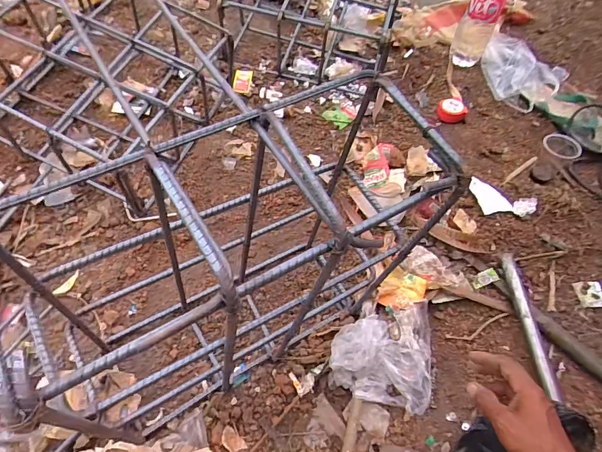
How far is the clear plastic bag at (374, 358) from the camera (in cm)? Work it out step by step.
Edge pixels: (419, 302), (419, 415)
Physical size ≈ 17.7 cm
Size in pixels = 415 - 302 = 113 px
Focal length ≈ 380 px
Distance from the camera = focal length · physical size / size in pixels = 380 · 17.7 / 113 = 59.5 cm
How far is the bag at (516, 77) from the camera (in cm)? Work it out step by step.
Edge pixels: (489, 40), (555, 94)
Physical size ≈ 22.0 cm
Size in pixels = √((555 - 489)² + (94 - 40)²) = 85 px
Distance from the camera = focal length · physical size / size in pixels = 380 · 22.0 / 85 = 98.4 cm
